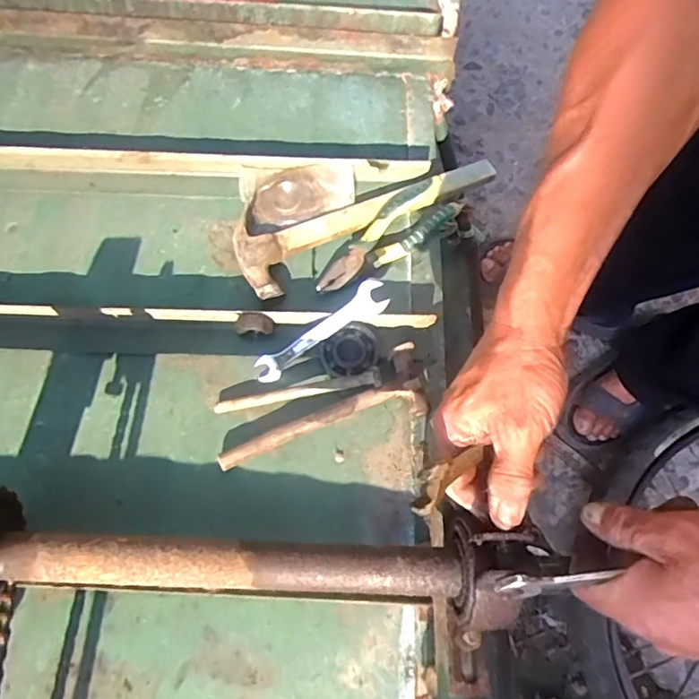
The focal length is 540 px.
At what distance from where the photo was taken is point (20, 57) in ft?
2.35

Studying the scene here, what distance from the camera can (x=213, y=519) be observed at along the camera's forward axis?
488mm

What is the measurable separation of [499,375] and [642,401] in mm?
658

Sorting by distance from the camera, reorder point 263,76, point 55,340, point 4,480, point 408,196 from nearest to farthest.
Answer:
point 4,480, point 55,340, point 408,196, point 263,76

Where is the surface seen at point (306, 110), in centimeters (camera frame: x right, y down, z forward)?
(-5.6, -31.2, 70.7)

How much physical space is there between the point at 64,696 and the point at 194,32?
76.3 centimetres

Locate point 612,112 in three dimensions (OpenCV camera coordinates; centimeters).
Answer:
(14.2, -12.8, 29.3)

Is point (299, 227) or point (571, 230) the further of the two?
point (299, 227)

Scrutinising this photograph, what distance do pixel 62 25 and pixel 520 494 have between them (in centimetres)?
81.4

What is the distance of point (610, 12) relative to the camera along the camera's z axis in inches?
11.26

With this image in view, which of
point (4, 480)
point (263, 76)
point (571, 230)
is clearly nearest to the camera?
point (571, 230)

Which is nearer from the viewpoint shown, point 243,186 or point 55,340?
point 55,340

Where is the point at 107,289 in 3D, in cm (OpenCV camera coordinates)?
(-26.7, -6.7, 59.8)

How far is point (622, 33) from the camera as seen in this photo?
0.924ft

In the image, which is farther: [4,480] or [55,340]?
[55,340]

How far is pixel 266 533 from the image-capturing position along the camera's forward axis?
0.49 metres

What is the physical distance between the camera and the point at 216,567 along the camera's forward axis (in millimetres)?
340

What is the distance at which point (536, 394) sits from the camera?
0.31m

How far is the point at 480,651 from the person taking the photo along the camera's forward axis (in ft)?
1.21

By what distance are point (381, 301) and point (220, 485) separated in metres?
0.23

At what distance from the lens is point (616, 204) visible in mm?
313

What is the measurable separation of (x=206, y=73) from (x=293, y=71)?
4.57 inches

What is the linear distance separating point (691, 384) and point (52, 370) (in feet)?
2.58
